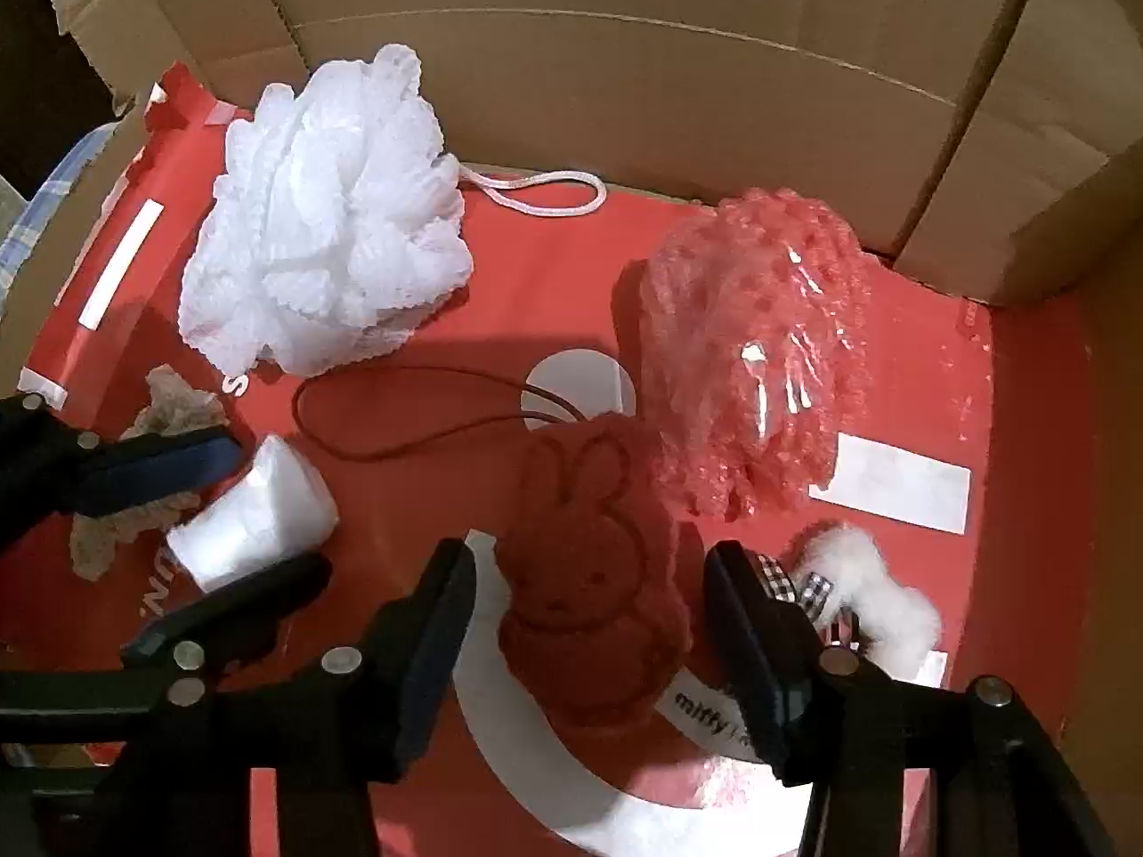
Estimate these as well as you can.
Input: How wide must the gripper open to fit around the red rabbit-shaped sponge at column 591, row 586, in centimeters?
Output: Best guess: 3.4 cm.
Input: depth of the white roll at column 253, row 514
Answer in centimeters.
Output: I'd estimate 12.5 cm.
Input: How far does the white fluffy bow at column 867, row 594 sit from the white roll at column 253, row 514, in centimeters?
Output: Around 15.8 cm.
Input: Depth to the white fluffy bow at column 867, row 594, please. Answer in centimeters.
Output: Maybe 11.7 cm.
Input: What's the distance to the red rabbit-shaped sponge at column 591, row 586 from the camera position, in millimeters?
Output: The depth is 105 mm.
